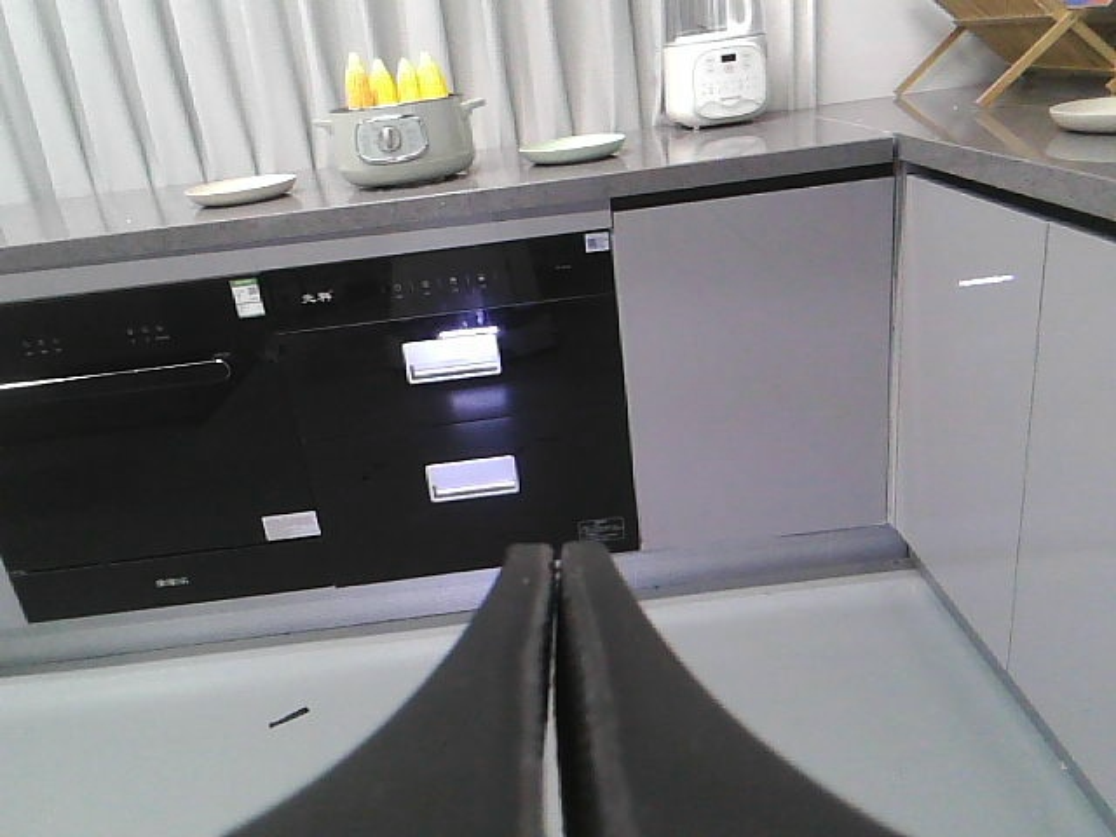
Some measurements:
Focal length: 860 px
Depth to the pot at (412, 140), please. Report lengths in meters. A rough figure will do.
1.45

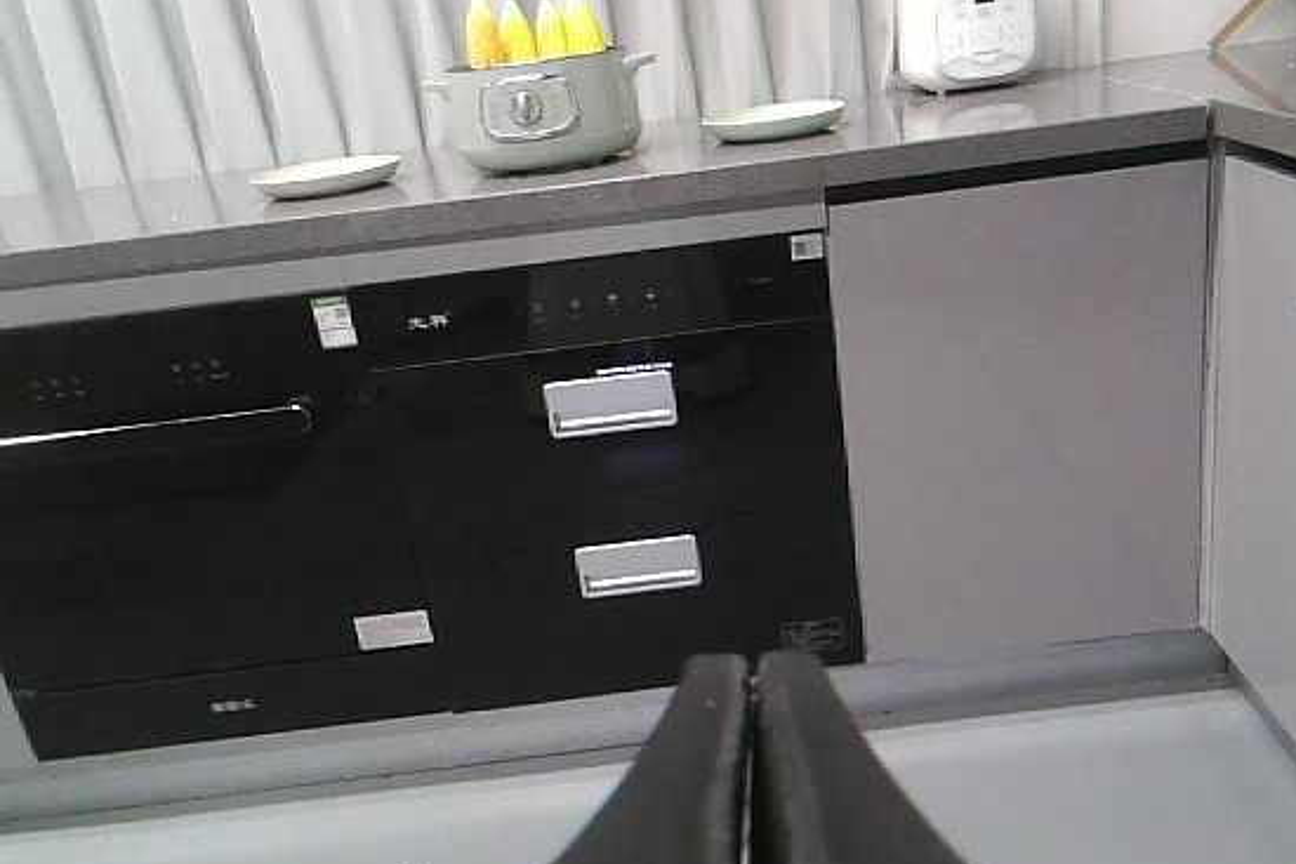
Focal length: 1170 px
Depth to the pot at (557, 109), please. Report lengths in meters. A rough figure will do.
1.45

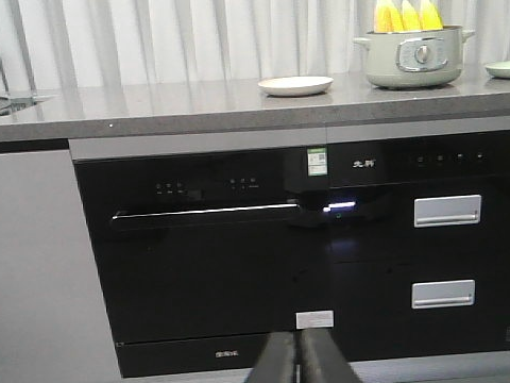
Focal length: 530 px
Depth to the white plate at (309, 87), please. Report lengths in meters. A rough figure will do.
1.30

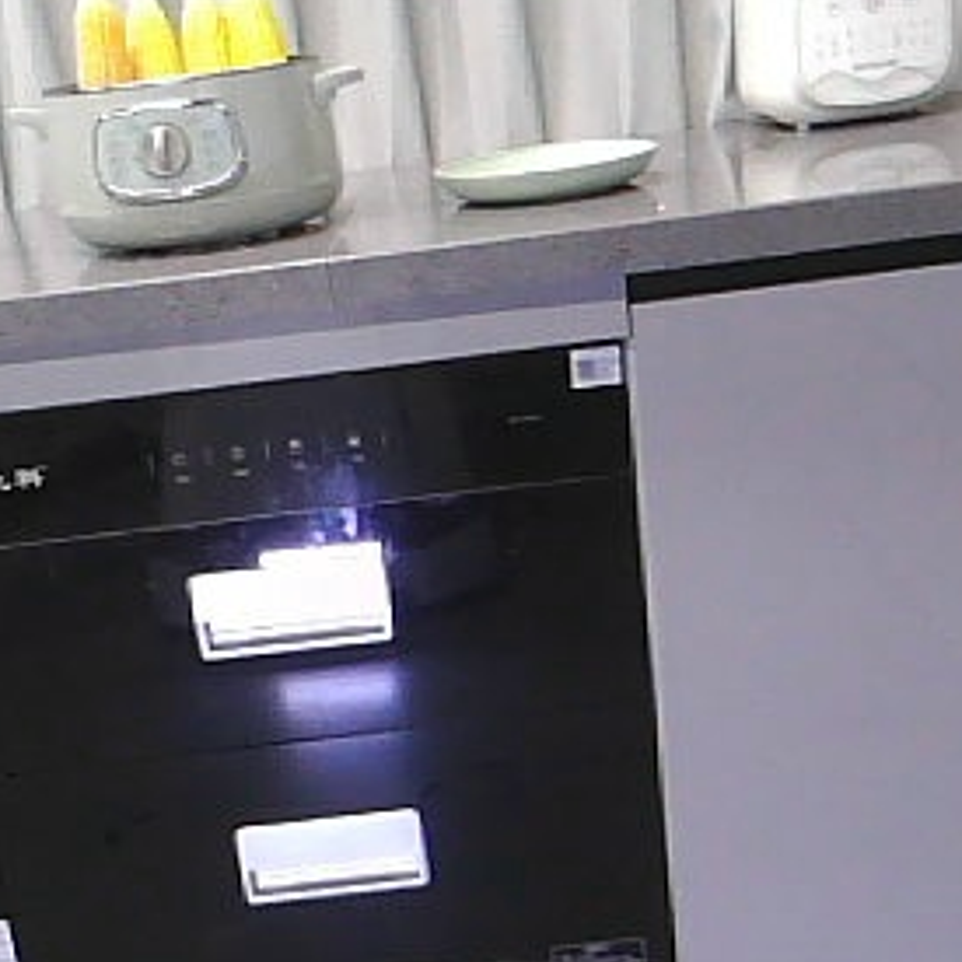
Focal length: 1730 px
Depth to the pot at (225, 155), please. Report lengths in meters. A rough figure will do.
1.39

